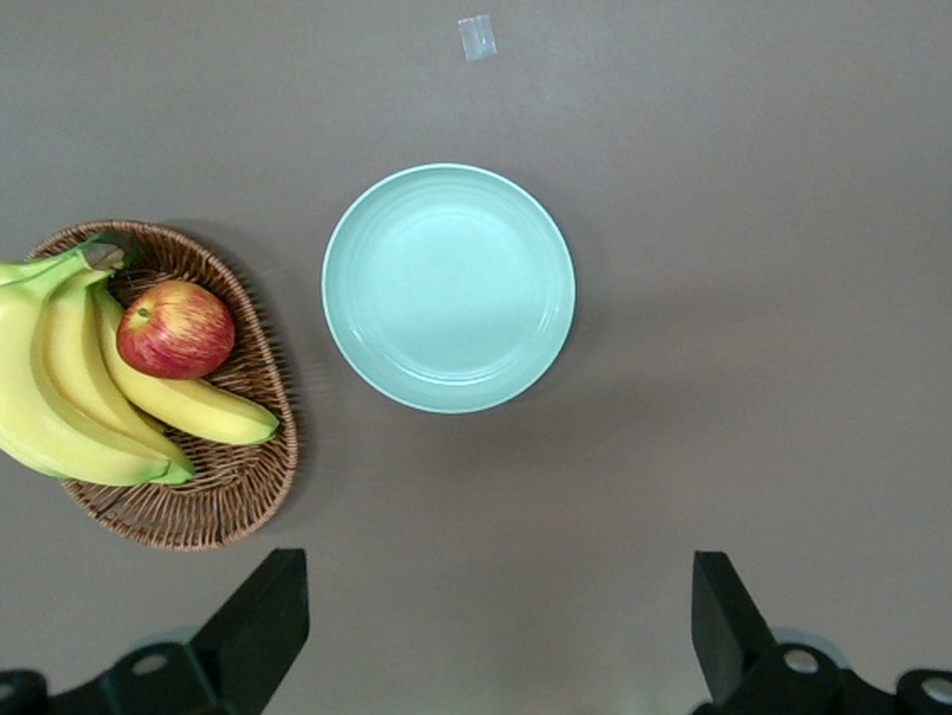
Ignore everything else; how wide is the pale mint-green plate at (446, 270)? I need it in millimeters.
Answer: 196 mm
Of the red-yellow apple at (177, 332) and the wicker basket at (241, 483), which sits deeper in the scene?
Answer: the wicker basket
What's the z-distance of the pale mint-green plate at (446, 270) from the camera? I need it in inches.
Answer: 20.7 in
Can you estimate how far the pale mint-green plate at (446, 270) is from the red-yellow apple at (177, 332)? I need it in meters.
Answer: 0.200 m
